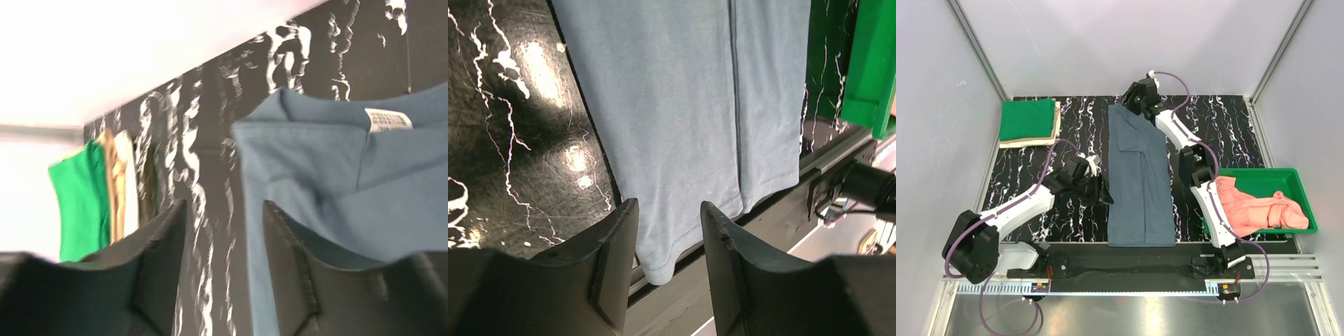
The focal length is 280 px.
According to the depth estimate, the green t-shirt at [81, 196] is 45.3 centimeters from the camera.
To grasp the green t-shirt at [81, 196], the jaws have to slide left.
